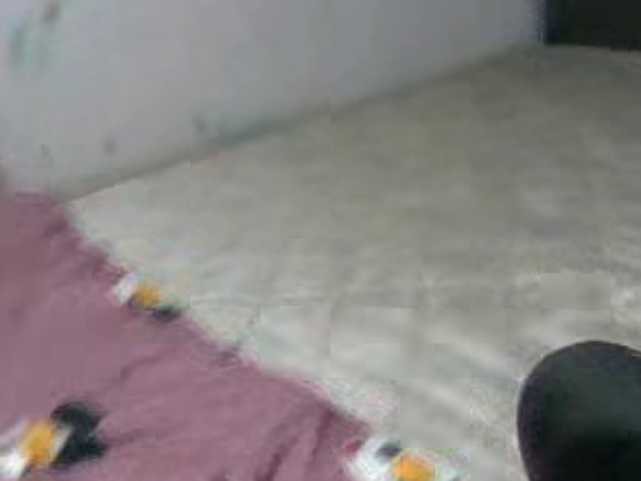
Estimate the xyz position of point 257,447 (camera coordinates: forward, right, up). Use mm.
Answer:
(718, -51, -168)

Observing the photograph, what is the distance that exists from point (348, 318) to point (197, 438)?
269 mm

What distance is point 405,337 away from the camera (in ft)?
2.99

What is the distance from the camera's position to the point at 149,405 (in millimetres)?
800

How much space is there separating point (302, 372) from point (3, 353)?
1.047 ft

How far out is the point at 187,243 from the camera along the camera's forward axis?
1.21 metres

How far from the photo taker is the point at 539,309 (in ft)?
3.09

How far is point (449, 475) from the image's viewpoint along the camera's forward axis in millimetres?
692

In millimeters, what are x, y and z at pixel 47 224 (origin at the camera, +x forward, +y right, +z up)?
(1216, -379, 24)

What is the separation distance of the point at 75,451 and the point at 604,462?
0.72 m

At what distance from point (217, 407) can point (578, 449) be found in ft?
2.34

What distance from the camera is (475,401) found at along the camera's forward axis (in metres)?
0.80

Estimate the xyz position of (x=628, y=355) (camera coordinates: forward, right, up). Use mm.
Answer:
(98, 32, -12)

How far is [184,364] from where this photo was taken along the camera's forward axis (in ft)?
2.84

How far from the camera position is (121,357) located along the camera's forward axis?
88.9cm

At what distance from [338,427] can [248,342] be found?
217mm

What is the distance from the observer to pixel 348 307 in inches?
38.85
